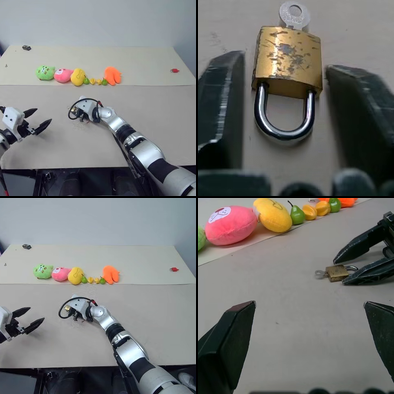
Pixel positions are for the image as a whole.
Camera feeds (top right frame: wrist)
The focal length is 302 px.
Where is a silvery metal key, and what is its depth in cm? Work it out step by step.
Pixel: (294, 15)
Edges: (278, 12), (309, 18)
Apparent size = sqrt((309 - 278)^2 + (18 - 12)^2) = 32 px
Physical size ≈ 1.3 cm
Distance from the camera = focal length * physical size / apparent size = 302 * 1.3 / 32 = 12.3 cm
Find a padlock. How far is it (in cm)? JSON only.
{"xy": [286, 61], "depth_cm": 10.7}
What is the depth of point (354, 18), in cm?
13.9
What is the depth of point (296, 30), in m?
0.118
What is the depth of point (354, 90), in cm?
8.6
